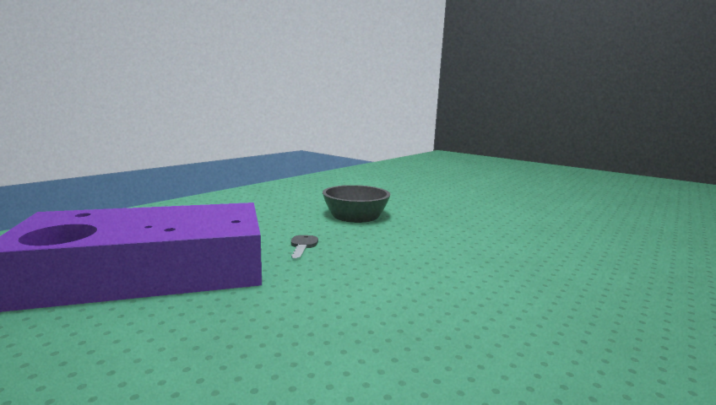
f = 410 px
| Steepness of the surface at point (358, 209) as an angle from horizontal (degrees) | 67 |
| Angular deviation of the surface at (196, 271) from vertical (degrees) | 0 |
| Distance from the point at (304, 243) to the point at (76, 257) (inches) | 7 |
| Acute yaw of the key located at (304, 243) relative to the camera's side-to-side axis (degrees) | 86 |
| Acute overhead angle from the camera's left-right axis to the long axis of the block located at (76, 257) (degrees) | 17 |
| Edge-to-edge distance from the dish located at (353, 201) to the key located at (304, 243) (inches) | 2 |
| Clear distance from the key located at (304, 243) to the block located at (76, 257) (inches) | 1 |
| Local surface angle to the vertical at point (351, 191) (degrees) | 20 |
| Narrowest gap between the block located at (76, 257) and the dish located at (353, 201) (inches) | 4 |
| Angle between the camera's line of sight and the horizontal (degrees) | 15 |
